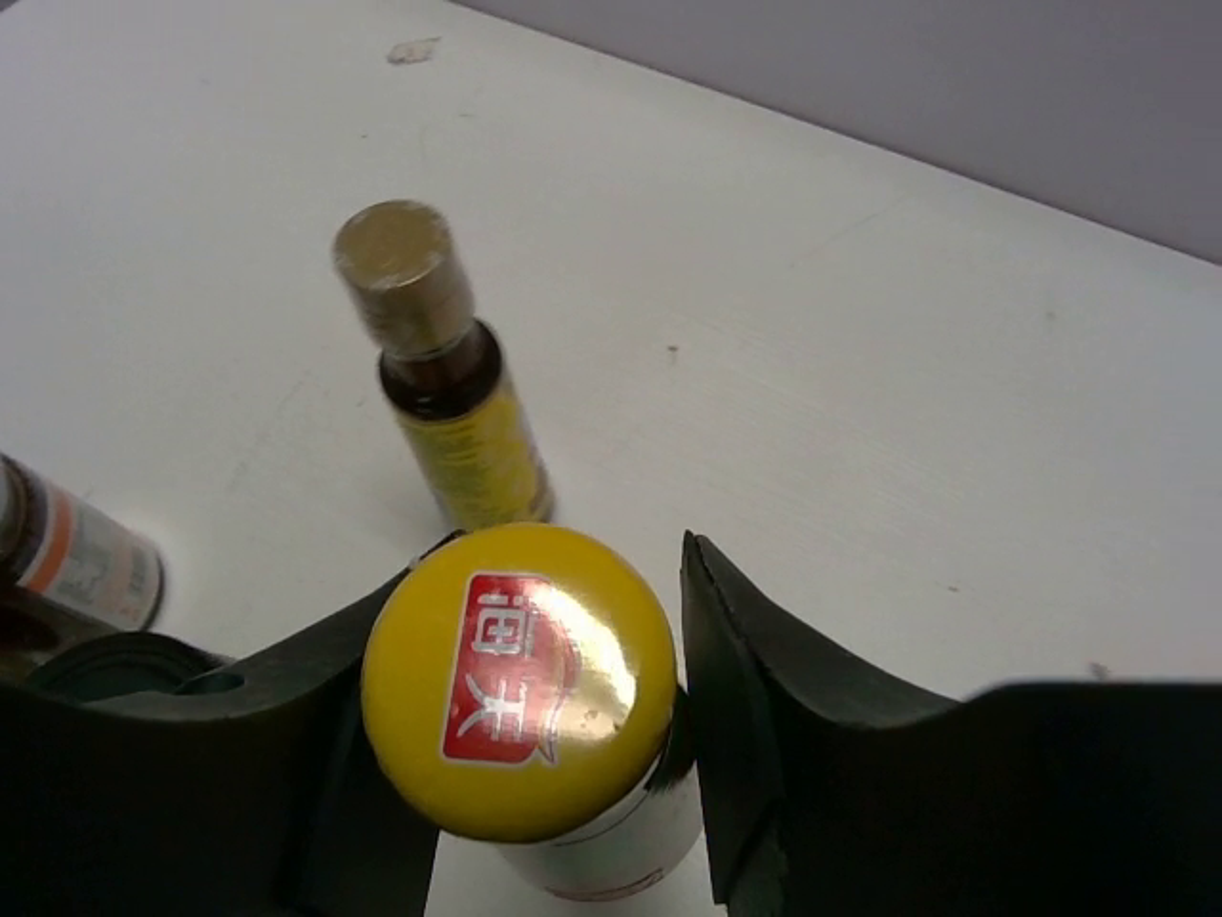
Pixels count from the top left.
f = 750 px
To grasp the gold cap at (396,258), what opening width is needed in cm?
My estimate is 2.6 centimeters.
